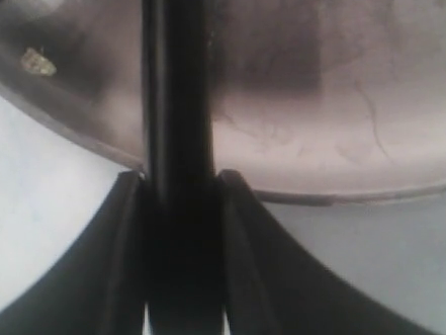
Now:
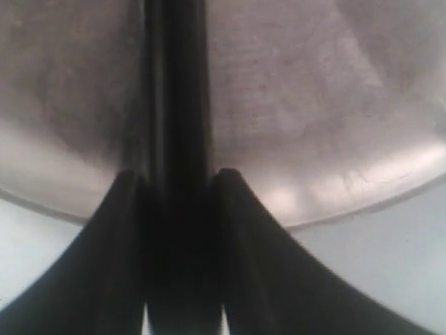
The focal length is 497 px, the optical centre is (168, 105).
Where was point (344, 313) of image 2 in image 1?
on the gripper
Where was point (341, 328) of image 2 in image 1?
on the gripper
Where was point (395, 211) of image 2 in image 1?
out of view
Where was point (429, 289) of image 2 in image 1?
out of view
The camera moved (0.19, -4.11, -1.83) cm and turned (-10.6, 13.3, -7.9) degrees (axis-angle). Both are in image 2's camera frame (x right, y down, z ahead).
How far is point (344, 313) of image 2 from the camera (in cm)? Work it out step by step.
Match in image 1: it moves with the camera, so can't triangulate
Depth by eye ≈ 6.6 cm
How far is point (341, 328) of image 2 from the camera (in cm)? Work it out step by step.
Match in image 1: it moves with the camera, so can't triangulate
Depth by eye ≈ 6.3 cm
